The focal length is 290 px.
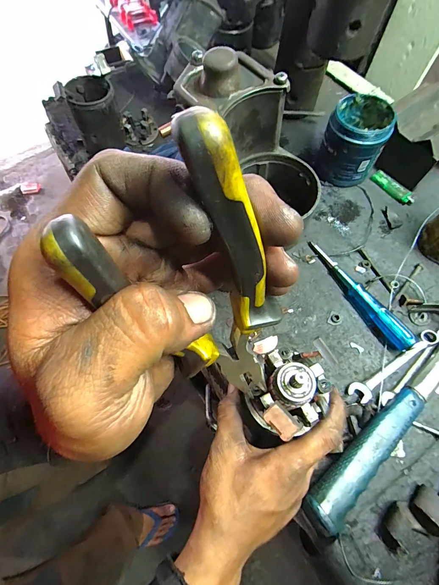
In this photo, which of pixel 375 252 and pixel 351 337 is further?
pixel 375 252

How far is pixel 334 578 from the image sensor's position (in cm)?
92.8

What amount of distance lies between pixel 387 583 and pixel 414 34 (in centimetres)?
90.1

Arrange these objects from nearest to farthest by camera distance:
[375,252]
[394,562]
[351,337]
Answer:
[394,562]
[351,337]
[375,252]

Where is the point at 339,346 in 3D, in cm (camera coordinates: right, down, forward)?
(16.1, 7.3, 39.6)

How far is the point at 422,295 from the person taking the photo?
0.422 meters

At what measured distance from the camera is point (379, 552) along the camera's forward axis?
0.303 m

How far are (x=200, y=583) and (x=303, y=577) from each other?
1.061m

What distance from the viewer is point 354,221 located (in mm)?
480

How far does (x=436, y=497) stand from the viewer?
1.012 feet

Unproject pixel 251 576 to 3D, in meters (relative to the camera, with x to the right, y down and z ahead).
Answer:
(0.106, 0.943, 0.975)

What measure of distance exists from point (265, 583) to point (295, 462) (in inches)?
43.38

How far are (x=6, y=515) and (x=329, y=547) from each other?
0.535 meters

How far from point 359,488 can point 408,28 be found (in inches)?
32.93

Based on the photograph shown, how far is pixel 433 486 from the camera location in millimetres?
326

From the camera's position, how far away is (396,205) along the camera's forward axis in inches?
19.30

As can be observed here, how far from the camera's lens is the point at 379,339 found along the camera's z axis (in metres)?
0.402

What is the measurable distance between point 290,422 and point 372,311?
0.844ft

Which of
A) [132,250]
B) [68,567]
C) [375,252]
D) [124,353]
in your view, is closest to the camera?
[124,353]

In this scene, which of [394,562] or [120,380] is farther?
[394,562]

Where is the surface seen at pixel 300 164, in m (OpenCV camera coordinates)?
(0.071, -0.112, 0.257)

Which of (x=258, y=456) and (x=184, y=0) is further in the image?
(x=184, y=0)

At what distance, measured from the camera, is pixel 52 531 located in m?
0.962
